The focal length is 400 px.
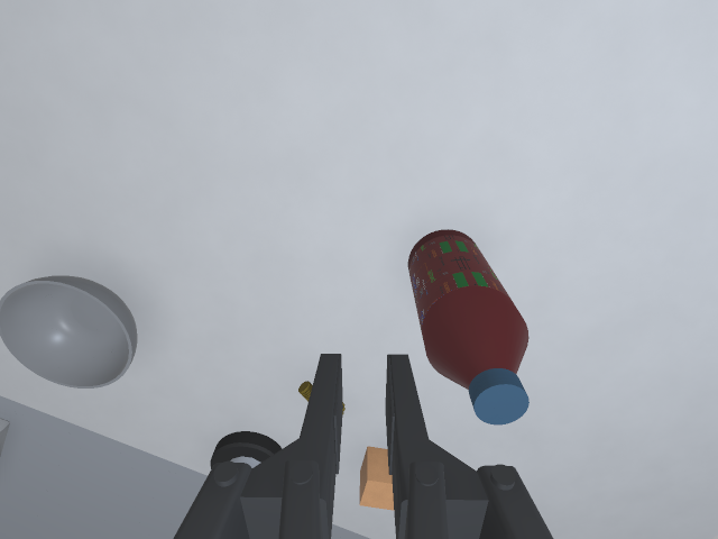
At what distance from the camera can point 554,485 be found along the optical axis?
0.523 m

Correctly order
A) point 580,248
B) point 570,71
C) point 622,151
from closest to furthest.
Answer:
point 570,71
point 622,151
point 580,248

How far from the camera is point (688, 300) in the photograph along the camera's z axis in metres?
0.398

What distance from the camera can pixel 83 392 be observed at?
46.8cm

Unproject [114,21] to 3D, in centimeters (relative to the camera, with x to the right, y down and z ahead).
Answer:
(-18.5, -18.8, 30.3)

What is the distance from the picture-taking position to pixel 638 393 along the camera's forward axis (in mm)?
452

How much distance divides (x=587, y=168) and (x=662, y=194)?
75 mm

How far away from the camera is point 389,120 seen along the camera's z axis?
1.082 feet

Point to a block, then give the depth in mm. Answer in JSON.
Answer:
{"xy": [376, 480], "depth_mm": 458}

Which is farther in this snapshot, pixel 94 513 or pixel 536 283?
pixel 94 513

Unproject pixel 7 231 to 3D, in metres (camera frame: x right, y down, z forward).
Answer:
(-0.336, -0.036, 0.380)

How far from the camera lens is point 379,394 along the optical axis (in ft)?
1.511

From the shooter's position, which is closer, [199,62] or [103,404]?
[199,62]

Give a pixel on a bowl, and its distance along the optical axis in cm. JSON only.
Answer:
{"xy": [68, 330], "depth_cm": 42.0}

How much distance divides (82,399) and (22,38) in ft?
1.236

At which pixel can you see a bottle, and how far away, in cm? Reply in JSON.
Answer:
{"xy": [469, 323], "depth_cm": 24.8}

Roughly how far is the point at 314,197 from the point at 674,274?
354 mm

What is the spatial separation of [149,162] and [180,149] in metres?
0.031

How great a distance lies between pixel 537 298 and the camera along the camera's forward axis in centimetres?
40.1

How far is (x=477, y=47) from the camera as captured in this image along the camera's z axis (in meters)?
0.306
